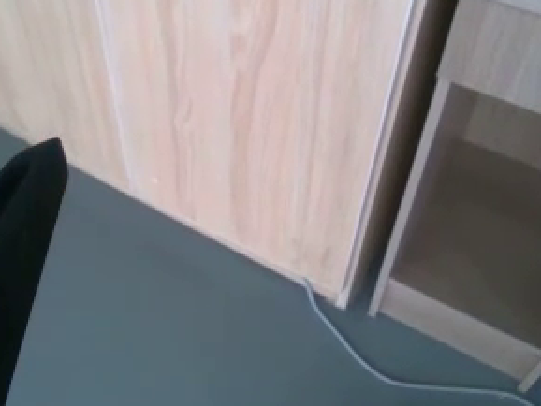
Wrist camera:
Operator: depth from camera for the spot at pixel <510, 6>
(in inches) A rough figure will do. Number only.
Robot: 22
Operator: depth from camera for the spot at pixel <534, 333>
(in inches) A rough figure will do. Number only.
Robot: 36
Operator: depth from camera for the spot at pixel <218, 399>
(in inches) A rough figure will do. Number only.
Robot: 38
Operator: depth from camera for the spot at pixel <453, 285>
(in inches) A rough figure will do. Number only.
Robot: 38
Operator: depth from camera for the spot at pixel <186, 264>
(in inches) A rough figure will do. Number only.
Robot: 43
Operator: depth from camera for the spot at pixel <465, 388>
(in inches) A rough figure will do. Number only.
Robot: 39
